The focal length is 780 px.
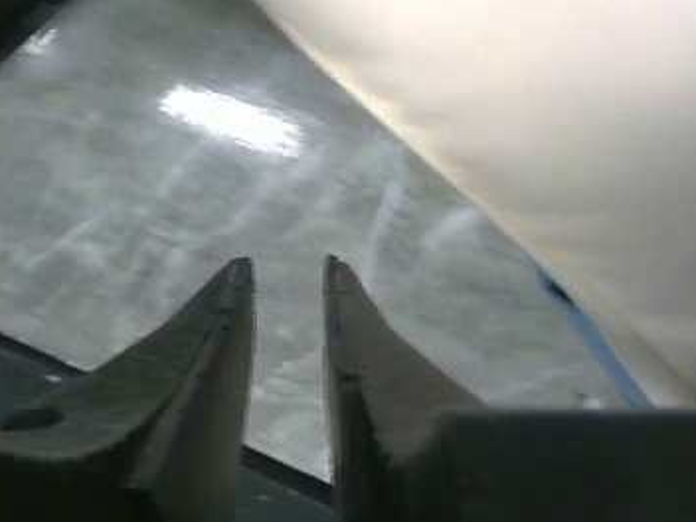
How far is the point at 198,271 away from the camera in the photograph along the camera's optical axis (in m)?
0.29

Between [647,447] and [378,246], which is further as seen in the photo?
[378,246]

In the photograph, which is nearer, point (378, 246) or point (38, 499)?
point (38, 499)

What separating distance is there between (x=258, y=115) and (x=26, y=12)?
13.3 cm

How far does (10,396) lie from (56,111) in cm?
12.0

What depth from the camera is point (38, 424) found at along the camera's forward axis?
0.243ft

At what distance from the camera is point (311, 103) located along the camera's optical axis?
26.2 cm

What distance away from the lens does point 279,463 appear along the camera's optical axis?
1.015ft

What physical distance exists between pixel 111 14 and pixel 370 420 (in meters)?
0.23

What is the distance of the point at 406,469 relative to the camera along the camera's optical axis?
4.5 cm

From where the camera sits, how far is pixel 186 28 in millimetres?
260

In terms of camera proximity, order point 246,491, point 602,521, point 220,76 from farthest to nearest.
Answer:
point 246,491 > point 220,76 > point 602,521

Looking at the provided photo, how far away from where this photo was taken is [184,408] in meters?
0.09

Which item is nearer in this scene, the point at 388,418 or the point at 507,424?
the point at 507,424

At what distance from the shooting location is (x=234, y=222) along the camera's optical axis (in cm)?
28.0

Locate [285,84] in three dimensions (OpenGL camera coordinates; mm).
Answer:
(-21, 61, -261)

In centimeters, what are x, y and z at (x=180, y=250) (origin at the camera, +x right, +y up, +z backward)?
(-6.2, 0.4, -28.7)

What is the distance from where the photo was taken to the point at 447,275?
275 millimetres

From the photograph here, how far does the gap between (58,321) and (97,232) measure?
43mm

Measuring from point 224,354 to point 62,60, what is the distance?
0.19 meters

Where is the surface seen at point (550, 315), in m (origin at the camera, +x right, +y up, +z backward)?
(0.069, -0.018, -0.273)

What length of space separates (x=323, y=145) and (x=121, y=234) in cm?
8.5

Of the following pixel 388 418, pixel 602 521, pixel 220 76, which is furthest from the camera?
pixel 220 76
